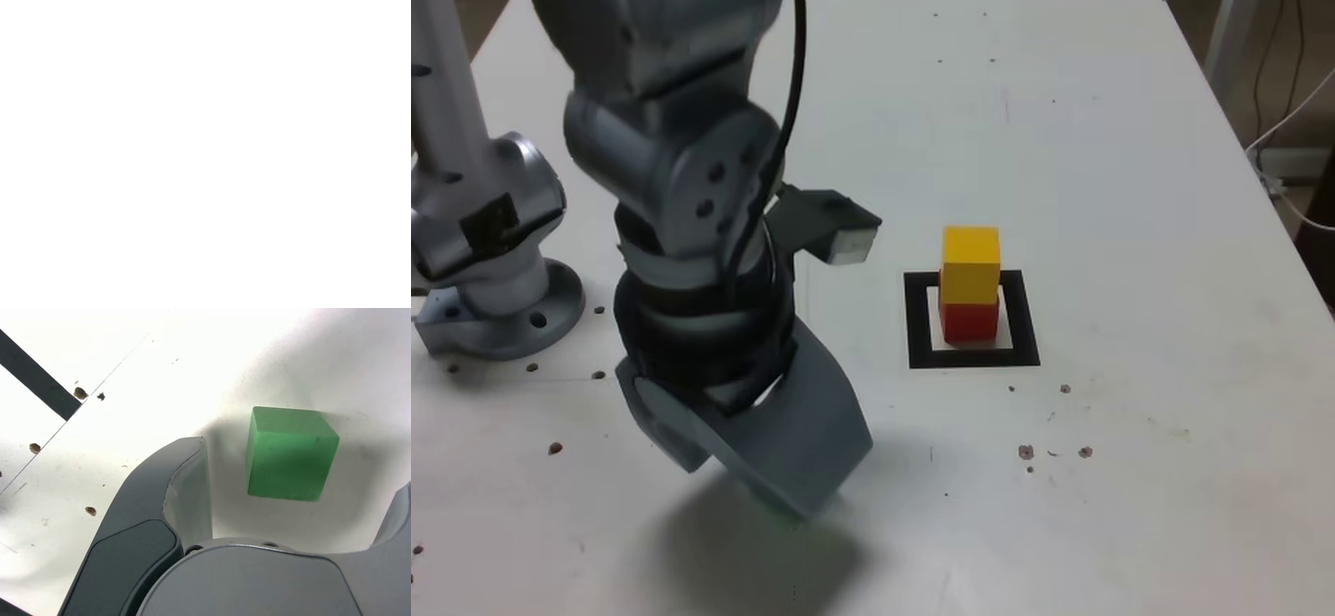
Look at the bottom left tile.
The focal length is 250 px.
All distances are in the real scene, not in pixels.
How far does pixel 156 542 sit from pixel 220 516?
0.459ft

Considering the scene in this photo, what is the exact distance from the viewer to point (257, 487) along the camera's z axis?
129 millimetres

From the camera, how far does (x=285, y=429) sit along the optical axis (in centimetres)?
12.0

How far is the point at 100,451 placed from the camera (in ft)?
0.608

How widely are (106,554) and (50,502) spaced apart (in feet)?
0.610

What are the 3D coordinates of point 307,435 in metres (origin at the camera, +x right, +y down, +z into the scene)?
(0.048, -0.012, 0.115)

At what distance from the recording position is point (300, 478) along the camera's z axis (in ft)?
0.410

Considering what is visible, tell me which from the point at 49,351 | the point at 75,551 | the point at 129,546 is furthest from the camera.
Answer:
the point at 75,551

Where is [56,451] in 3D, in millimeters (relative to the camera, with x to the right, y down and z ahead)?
(-112, -9, 189)

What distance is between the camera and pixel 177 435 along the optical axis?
0.172 metres

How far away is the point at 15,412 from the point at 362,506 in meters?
0.260

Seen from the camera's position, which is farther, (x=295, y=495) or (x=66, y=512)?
(x=66, y=512)

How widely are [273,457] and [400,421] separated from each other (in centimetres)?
9.2

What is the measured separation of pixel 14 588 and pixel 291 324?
0.391m

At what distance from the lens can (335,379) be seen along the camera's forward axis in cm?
14.2

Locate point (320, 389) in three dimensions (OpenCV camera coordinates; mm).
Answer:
(69, -43, 146)

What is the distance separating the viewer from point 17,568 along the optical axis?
277mm

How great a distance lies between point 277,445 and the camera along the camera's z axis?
4.68 inches

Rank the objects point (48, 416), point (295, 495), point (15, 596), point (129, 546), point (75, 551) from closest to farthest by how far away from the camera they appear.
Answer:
point (129, 546), point (295, 495), point (48, 416), point (75, 551), point (15, 596)

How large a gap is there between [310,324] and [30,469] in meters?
0.223

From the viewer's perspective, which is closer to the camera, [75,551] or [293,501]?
[293,501]

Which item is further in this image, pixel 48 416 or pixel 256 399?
pixel 48 416

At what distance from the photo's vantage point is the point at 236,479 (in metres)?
0.185
